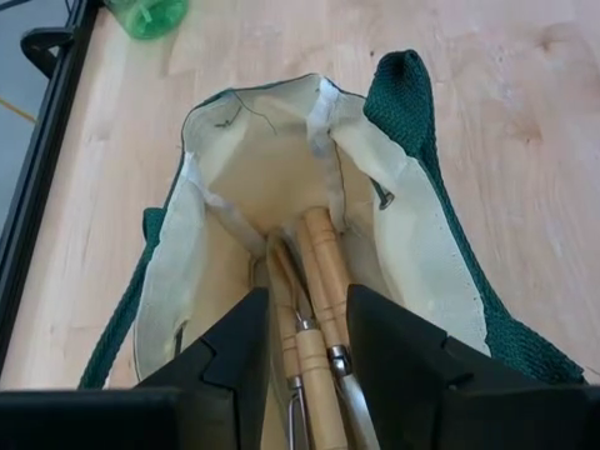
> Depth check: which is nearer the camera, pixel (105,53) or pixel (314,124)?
pixel (314,124)
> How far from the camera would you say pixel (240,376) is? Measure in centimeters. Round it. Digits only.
6
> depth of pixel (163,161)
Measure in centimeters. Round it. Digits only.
37
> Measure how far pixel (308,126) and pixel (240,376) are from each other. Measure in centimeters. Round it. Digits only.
16
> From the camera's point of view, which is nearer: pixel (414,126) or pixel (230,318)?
pixel (230,318)
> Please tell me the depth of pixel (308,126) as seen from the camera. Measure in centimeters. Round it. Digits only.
20
